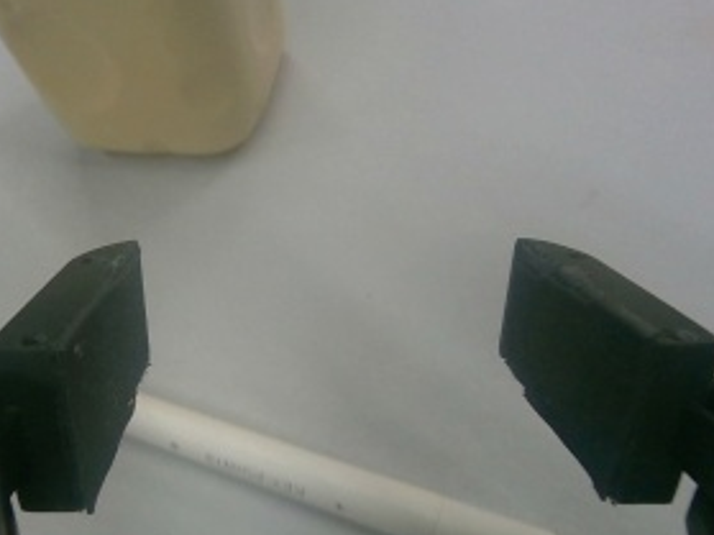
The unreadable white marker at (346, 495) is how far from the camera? It's 14.0 cm away.
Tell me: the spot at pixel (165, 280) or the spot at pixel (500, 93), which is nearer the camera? Looks like the spot at pixel (165, 280).
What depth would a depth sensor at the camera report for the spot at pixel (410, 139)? Estimated at 21.2 cm.
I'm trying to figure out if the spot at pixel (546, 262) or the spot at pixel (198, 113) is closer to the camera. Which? the spot at pixel (546, 262)
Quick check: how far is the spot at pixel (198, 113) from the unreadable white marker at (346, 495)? Roughly 12.9 cm in a straight line.
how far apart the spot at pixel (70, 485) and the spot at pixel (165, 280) Approximately 12.0 cm.
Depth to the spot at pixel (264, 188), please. The spot at pixel (264, 188) sits about 20.2 cm away.
